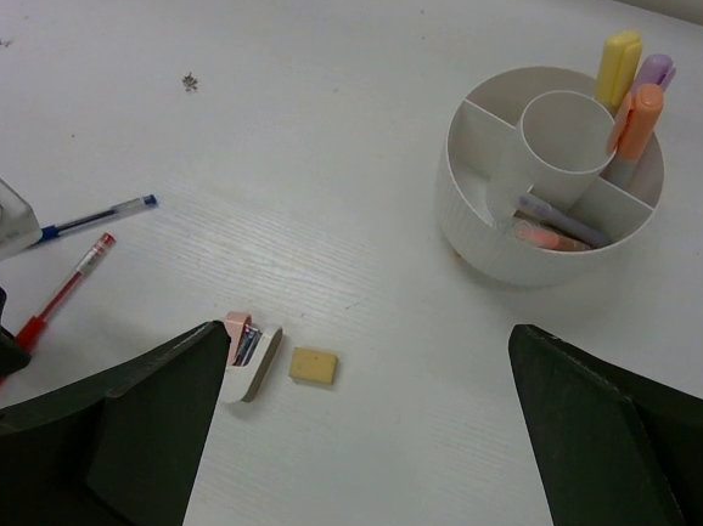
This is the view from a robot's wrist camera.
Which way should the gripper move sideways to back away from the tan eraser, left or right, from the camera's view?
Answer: right
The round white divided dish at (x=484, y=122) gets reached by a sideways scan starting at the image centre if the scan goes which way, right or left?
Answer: right
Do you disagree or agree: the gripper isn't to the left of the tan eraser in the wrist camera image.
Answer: agree
